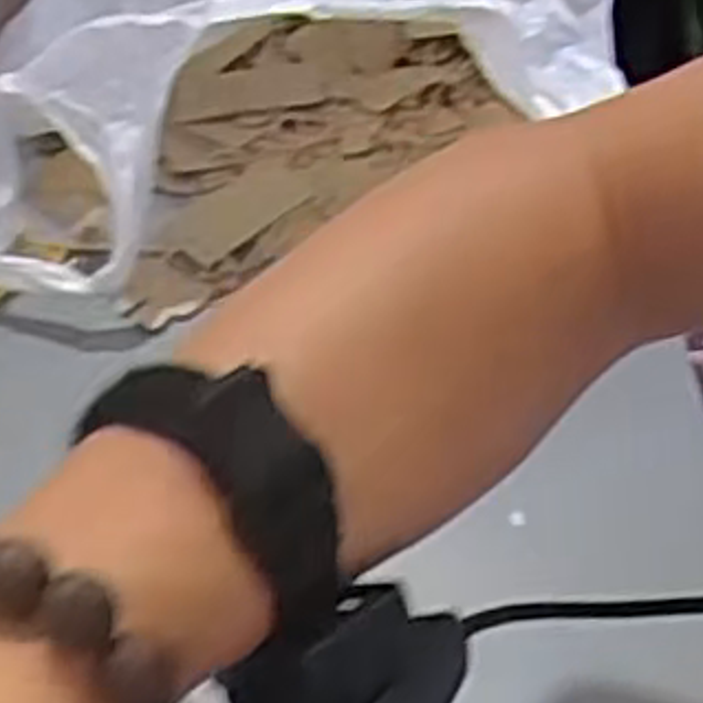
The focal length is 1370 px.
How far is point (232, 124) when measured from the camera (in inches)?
26.43

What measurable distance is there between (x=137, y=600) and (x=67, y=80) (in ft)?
1.26

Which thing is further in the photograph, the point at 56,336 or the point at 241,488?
the point at 56,336

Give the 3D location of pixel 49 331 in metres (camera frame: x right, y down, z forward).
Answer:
(-0.134, -0.009, 0.602)

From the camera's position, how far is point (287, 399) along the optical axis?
0.29 metres

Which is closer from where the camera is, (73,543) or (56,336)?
(73,543)

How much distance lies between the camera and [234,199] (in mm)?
647

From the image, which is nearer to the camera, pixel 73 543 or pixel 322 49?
pixel 73 543

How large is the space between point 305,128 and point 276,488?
0.41 metres

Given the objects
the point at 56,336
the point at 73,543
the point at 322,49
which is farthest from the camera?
the point at 322,49

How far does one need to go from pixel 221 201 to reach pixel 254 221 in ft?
0.07

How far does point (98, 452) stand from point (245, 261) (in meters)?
0.34

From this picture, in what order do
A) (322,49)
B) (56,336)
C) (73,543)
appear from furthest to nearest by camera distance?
1. (322,49)
2. (56,336)
3. (73,543)

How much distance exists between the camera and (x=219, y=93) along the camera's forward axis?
2.294 ft

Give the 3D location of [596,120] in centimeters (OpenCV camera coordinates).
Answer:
(6.4, -6.1, 36.5)

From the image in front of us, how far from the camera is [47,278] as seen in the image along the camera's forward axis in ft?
1.95

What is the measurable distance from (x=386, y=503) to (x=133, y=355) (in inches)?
12.12

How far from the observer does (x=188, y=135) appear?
2.181ft

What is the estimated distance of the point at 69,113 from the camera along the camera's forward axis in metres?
0.59

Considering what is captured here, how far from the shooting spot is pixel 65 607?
24.5cm

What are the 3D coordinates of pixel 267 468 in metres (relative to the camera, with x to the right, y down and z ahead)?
(-0.017, 0.024, 0.281)

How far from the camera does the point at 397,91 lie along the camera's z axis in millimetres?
680
